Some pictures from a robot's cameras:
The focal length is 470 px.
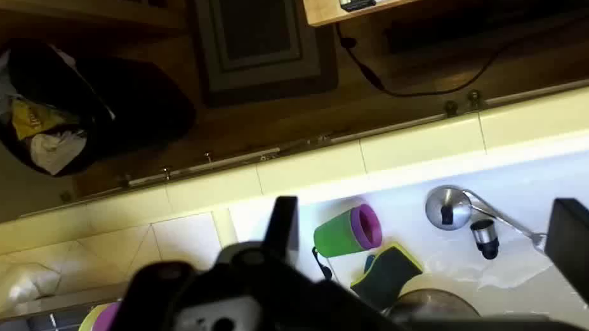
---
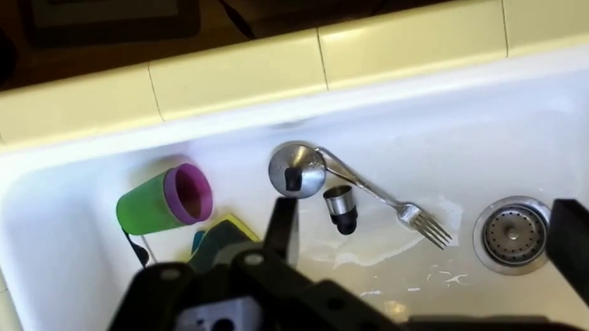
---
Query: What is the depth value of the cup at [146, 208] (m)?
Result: 0.582
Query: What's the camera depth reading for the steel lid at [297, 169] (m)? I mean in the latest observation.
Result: 0.599
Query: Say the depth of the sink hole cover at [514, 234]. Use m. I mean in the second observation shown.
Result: 0.603
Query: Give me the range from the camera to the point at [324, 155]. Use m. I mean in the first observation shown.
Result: 0.623
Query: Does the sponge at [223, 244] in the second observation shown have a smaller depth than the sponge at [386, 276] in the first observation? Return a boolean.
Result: True
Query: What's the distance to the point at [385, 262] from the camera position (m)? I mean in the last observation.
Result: 0.633
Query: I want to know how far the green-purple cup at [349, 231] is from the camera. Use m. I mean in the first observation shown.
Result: 0.747
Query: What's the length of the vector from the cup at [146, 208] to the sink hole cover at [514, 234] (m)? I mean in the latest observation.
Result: 0.475
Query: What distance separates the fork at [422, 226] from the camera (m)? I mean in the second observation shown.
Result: 0.602
